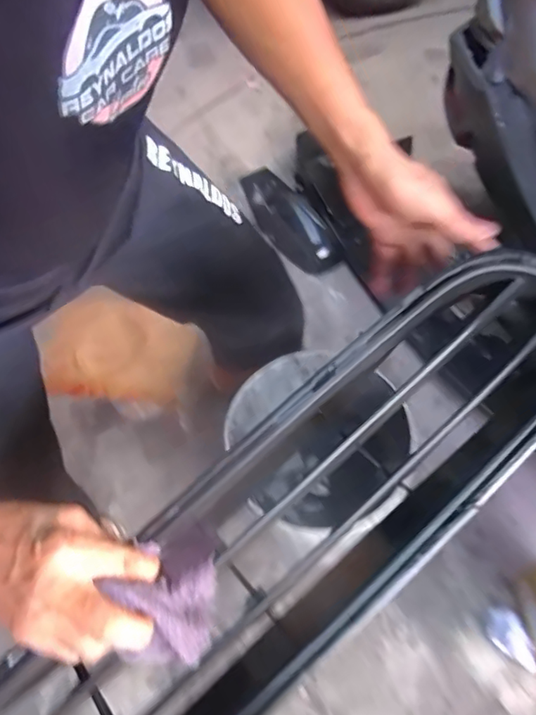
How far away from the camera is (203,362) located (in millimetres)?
1247

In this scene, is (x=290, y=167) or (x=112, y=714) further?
(x=290, y=167)

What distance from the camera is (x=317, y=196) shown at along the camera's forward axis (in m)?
1.416

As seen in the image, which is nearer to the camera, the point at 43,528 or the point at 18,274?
the point at 43,528

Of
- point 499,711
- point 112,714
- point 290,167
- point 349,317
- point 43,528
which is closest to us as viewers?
point 43,528

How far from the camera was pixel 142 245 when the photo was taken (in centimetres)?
66.9

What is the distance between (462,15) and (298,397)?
6.751ft

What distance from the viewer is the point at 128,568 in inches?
15.18

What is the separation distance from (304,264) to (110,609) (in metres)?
1.185

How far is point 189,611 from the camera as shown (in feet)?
1.302

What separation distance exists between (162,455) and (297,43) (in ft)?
3.047

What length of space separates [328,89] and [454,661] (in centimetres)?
99.0

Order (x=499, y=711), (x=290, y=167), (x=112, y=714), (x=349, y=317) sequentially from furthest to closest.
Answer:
1. (x=290, y=167)
2. (x=349, y=317)
3. (x=499, y=711)
4. (x=112, y=714)

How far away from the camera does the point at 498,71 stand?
1.136 m

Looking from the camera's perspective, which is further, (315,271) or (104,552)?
(315,271)

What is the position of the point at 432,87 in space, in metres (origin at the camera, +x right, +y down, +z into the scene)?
(0.609, -1.001, 2.034)

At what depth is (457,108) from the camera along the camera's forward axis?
3.878 feet

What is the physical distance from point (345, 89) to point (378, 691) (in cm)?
98.8

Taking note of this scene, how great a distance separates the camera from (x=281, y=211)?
56.54 inches

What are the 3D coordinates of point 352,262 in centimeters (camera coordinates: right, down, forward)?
(21.8, -24.4, 141.4)

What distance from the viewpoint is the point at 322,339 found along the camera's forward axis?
1.256 m

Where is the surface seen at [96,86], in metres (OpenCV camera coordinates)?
(-0.093, -0.146, 0.296)

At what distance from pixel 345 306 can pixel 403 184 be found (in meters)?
0.931
